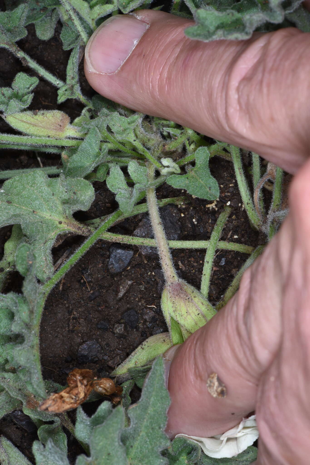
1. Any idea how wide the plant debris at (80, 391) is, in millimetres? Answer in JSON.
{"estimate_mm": 8}
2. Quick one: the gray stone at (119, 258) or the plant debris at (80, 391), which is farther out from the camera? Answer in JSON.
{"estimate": "gray stone"}
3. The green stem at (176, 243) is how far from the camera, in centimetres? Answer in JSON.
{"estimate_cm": 15.4}
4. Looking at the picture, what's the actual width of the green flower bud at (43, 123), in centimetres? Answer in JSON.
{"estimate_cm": 0.7}
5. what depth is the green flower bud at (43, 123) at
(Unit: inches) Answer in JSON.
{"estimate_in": 5.9}
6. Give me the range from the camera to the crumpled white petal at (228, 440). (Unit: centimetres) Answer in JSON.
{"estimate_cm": 13.6}
